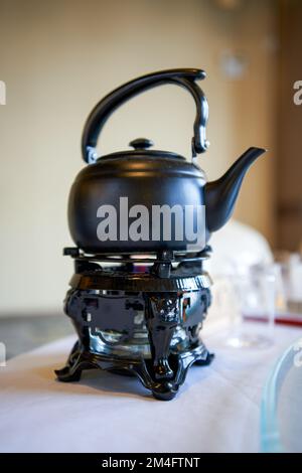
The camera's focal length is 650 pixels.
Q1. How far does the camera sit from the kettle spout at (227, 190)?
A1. approximately 27.9 inches

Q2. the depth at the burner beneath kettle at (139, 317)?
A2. approximately 28.0 inches

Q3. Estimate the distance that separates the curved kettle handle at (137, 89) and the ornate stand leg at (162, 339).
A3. approximately 11.3 inches

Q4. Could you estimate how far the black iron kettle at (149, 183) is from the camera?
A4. approximately 26.4 inches

